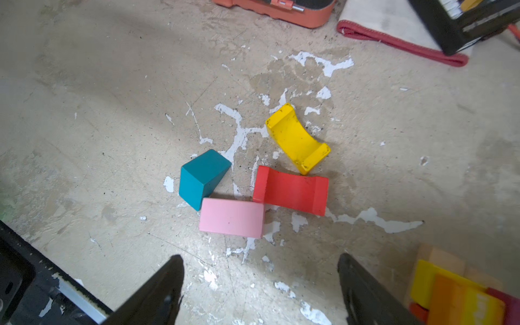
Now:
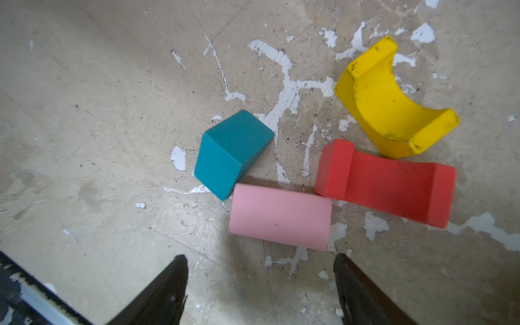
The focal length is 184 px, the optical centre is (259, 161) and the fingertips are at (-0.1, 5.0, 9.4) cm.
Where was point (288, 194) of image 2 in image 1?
[235, 203]
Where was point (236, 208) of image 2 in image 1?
[203, 214]
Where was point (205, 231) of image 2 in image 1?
[186, 233]
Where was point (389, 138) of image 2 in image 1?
[296, 162]
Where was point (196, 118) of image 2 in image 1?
[180, 157]
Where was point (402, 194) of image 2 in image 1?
[303, 197]
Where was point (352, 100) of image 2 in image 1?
[275, 139]
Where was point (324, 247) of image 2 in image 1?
[259, 237]
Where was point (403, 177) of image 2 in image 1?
[306, 186]
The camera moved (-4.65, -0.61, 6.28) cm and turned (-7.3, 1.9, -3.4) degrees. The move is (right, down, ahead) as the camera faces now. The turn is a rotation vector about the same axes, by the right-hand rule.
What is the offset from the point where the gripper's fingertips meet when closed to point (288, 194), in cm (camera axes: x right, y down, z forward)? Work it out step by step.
Match in image 1: (235, 203)
Lens distortion: small
Without the rotation = (235, 203) rotated by (7.3, -1.9, 3.4) degrees = (228, 177)
Parallax in x = 228 − 288 = -60 px
Pixels from centre = 228 − 259 = -31 px
Depth = (focal length × move right − pixels from centre × move ahead) / parallax = (184 × (-4.65) − (-31) × 6.28) / (-60) = (-855.6 − (-194.68)) / (-60) = -660.92 / (-60) = 11.0 cm
Right of the camera = (x − centre x) × depth / focal length = (288 − 259) × 11.0 / 184 = 1.7 cm
Down from the camera = (y − centre y) × depth / focal length = (194 − 161) × 11.0 / 184 = 2.0 cm
Offset = (right, down, depth) − fingertips = (1.7, 2.0, 11.0) − (-0.1, 5.0, 9.4) = (1.8, -3.0, 1.6) cm
Between the fingers? no
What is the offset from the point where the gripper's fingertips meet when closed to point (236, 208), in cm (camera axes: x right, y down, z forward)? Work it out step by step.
Match in image 1: (203, 214)
Lens distortion: small
Without the rotation = (203, 214) rotated by (7.3, -1.9, 3.4) degrees = (196, 186)
Parallax in x = 196 − 236 = -40 px
Pixels from centre = 196 − 259 = -63 px
Depth = (focal length × move right − pixels from centre × move ahead) / parallax = (184 × (-4.65) − (-63) × 6.28) / (-40) = (-855.6 − (-395.64)) / (-40) = -459.96 / (-40) = 11.5 cm
Right of the camera ≈ -1.4 cm
Down from the camera ≈ 2.7 cm
Offset = (right, down, depth) − fingertips = (-1.4, 2.7, 11.5) − (-0.1, 5.0, 9.4) = (-1.3, -2.3, 2.1) cm
Between the fingers? no
